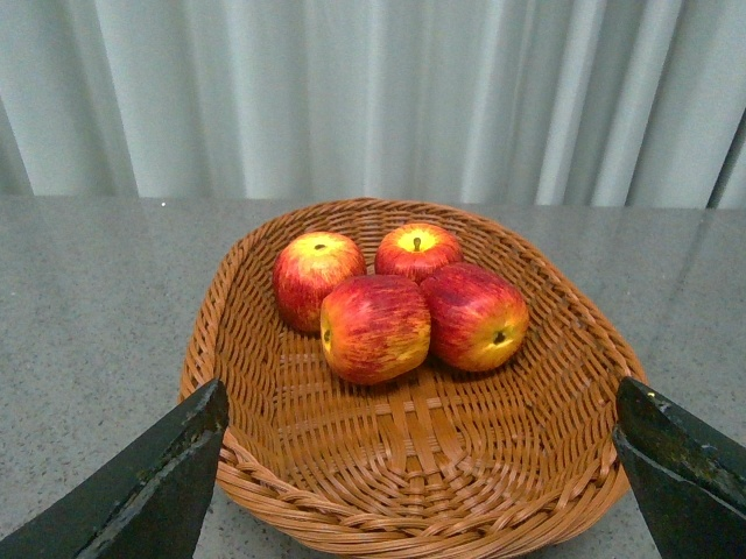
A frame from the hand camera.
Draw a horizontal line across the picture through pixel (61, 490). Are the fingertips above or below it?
Above.
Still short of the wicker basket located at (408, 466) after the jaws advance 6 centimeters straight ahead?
Yes.
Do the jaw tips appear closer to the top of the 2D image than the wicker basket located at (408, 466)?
Yes.
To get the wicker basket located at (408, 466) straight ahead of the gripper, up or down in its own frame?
Down.
